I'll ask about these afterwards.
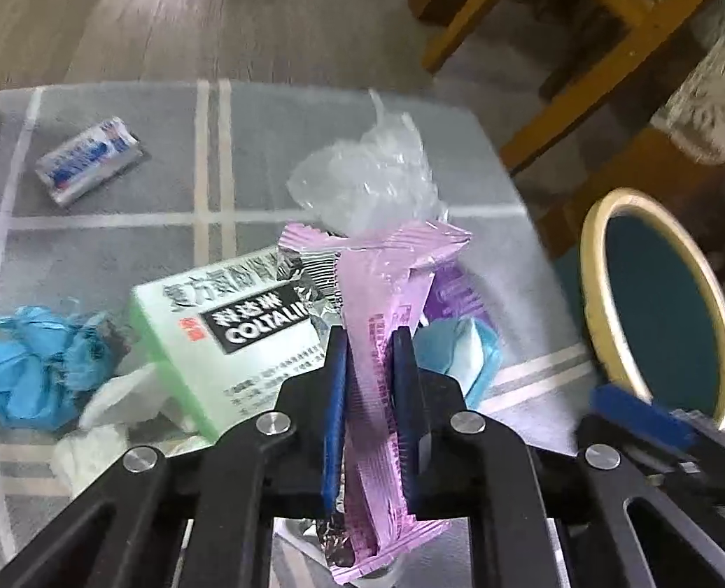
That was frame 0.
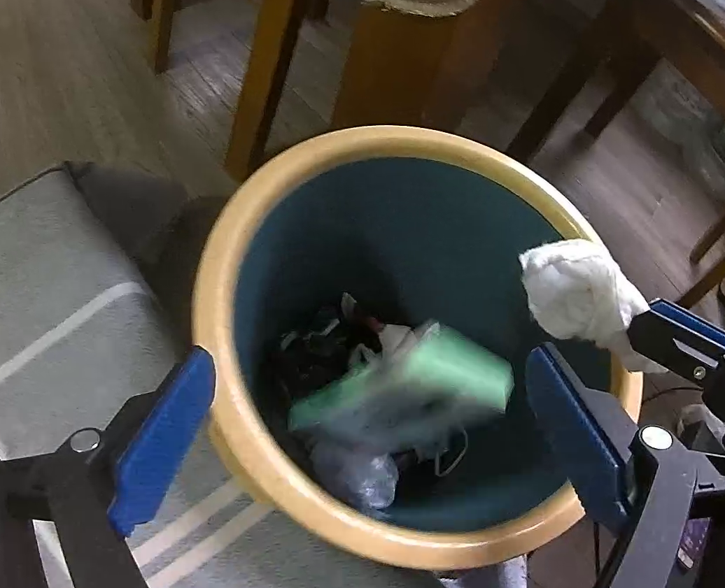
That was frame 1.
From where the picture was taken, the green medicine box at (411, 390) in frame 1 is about 21 centimetres away.
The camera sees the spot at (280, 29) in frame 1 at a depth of 36 centimetres.
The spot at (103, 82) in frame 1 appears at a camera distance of 57 centimetres.
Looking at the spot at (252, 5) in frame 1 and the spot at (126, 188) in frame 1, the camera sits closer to the spot at (126, 188) in frame 1.
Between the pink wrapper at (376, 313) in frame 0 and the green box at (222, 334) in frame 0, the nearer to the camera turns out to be the pink wrapper.
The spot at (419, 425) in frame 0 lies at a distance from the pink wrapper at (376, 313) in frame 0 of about 4 centimetres.
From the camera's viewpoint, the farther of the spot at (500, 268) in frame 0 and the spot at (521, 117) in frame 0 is the spot at (521, 117) in frame 0.
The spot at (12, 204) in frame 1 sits 21 centimetres from the camera.
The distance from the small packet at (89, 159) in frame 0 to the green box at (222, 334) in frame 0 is 13 centimetres.
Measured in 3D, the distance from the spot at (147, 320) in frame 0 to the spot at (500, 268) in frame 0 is 23 centimetres.
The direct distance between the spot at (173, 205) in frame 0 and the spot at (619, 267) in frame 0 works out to 46 centimetres.
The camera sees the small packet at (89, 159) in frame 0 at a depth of 19 centimetres.
